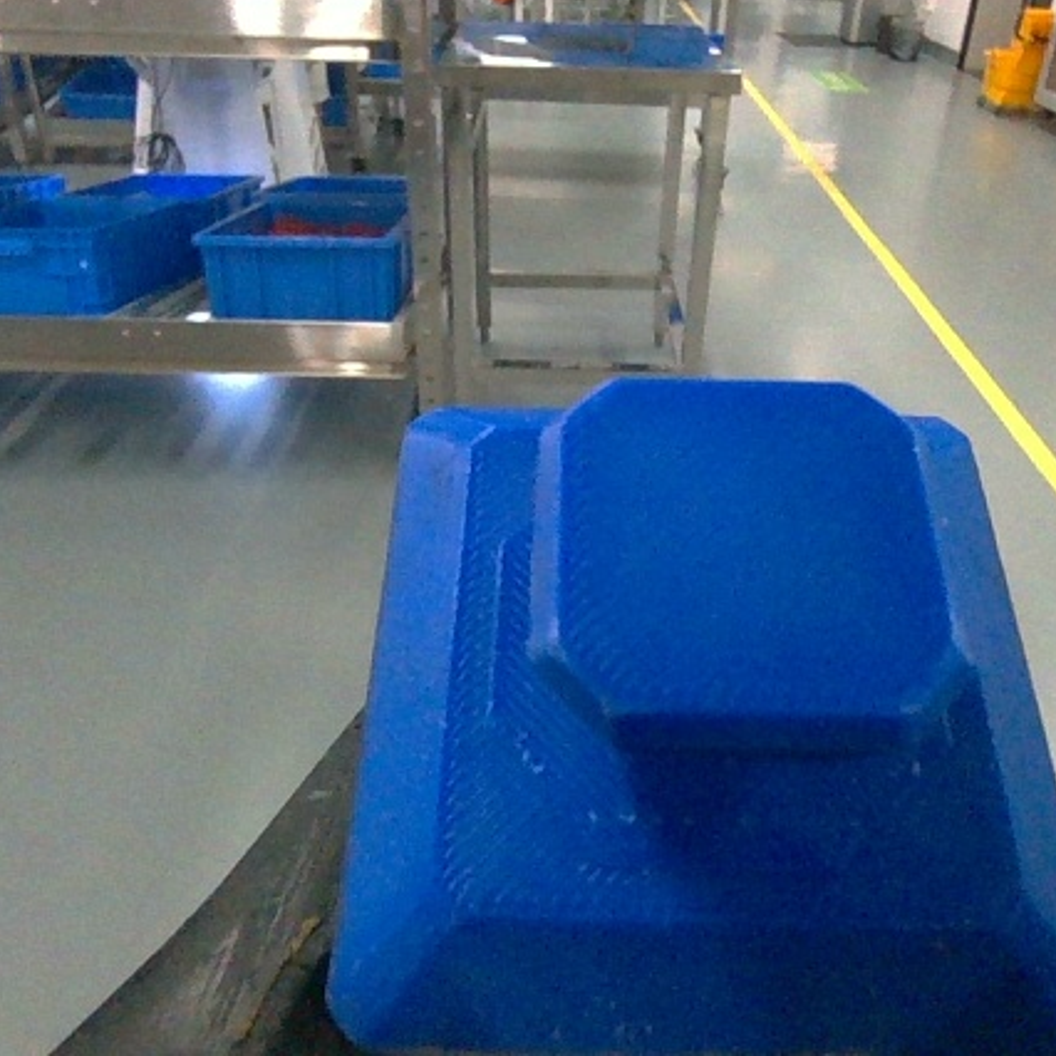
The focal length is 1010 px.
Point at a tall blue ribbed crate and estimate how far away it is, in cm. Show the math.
Pixel: (710, 789)
Edge pixels: (368, 717), (1037, 717)
Apparent span = 1037 − 368 = 669 px
Actual span ≈ 4.5 cm
Distance = focal length × actual span / apparent span = 1010 × 4.5 / 669 = 6.8 cm
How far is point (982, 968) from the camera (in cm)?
6.1
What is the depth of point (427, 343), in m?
1.975
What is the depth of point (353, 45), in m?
1.564
